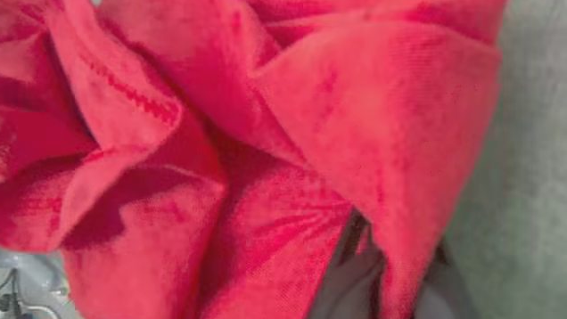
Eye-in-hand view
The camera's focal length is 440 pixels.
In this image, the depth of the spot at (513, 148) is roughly 9.7 centimetres.
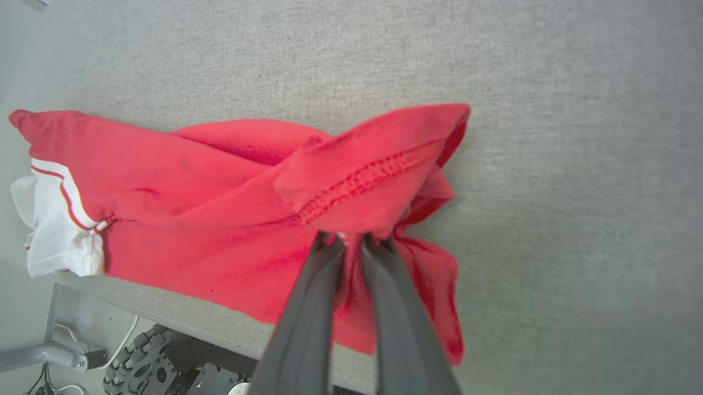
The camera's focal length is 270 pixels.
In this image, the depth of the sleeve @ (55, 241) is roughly 23.6 centimetres.
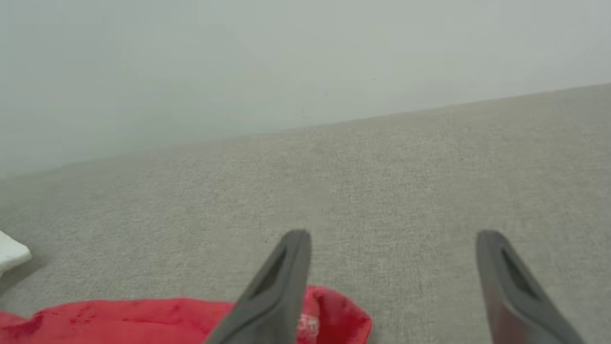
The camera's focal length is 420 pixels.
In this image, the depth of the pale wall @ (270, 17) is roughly 54.9 centimetres.
